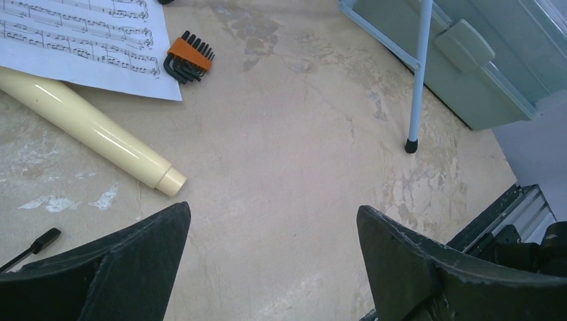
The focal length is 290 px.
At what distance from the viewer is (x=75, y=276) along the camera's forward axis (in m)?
0.07

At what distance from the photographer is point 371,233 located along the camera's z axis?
0.403ft

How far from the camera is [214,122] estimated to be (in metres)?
0.35

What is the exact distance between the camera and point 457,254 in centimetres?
8.4

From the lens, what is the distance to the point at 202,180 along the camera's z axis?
0.33m

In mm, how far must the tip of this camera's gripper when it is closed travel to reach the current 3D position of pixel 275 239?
210

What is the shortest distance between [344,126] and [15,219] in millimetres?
400

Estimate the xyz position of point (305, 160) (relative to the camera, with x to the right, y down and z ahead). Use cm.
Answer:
(2.6, -0.1, 40.1)

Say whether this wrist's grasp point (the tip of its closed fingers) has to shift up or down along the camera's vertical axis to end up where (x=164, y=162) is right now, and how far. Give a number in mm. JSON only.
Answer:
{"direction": "up", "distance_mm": 23}

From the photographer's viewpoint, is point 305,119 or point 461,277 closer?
point 461,277

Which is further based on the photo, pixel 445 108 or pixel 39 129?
pixel 445 108

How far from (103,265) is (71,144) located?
0.26 metres

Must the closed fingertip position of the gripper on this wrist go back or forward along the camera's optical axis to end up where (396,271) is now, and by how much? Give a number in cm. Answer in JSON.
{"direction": "back", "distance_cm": 5.3}

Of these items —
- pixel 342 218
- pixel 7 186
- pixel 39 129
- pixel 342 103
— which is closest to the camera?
pixel 7 186

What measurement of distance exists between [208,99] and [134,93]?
88mm

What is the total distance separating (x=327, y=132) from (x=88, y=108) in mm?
300

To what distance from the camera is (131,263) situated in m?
0.09

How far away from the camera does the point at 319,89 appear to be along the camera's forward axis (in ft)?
1.49

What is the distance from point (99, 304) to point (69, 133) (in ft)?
0.82

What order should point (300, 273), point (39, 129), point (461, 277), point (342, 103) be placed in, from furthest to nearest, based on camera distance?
1. point (342, 103)
2. point (300, 273)
3. point (39, 129)
4. point (461, 277)

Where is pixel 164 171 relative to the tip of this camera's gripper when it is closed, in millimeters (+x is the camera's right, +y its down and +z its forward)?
(-113, -15, 132)

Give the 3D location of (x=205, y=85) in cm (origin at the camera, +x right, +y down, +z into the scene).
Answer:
(-10.3, -9.5, 36.3)

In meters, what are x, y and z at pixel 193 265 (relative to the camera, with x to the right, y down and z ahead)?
(-0.097, 0.107, 0.296)

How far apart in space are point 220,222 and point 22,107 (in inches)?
8.56

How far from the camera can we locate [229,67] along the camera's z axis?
0.39 m

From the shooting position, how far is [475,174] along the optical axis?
1.951 ft

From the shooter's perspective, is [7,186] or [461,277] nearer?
[461,277]
